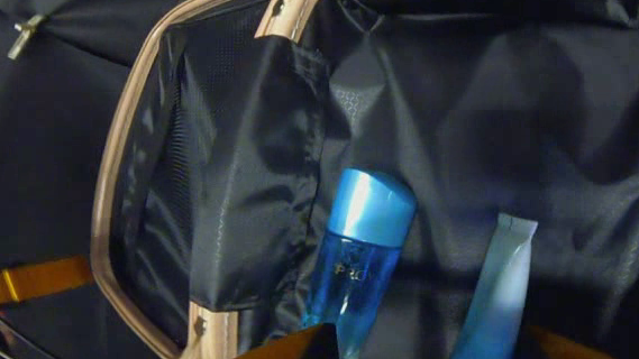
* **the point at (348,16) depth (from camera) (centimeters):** 20.9
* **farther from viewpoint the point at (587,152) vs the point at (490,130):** point at (490,130)
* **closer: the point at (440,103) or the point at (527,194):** point at (527,194)
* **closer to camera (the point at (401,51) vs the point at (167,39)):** point at (401,51)
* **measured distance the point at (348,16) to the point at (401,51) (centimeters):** 4.5
